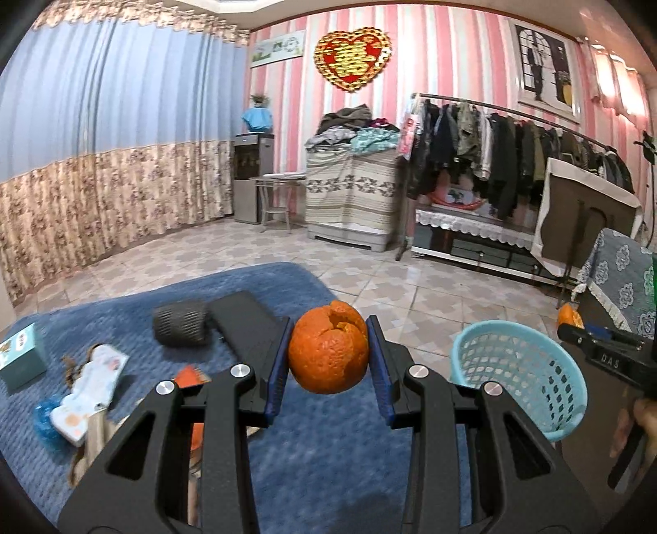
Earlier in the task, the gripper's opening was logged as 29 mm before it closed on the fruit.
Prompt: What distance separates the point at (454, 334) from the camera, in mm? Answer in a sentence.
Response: The camera sees the point at (454, 334) at a depth of 1102 mm.

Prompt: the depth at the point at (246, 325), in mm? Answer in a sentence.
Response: In this image, the depth of the point at (246, 325) is roughly 331 mm.

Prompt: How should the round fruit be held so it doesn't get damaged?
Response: Gently, without squeezing hard.

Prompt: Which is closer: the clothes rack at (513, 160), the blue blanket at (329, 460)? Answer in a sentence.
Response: The clothes rack at (513, 160) and the blue blanket at (329, 460) differ in depth, and the closer of them is the blue blanket.

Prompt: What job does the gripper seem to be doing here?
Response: Moving an orange fruit, perhaps to the basket.

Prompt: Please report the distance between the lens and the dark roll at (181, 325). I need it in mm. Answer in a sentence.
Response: The dark roll at (181, 325) lies at roughly 272 mm from the camera.

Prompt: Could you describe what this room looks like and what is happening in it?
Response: It is a room with pink striped walls, a tiled floor, long blue and floral curtains and a rail full of hanging clothes. In the foreground, a gripper holds an orange fruit above a blue cloth surface scattered with small items, with a light blue basket nearby.

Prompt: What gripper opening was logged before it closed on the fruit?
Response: The logged gripper opening was 29 mm.

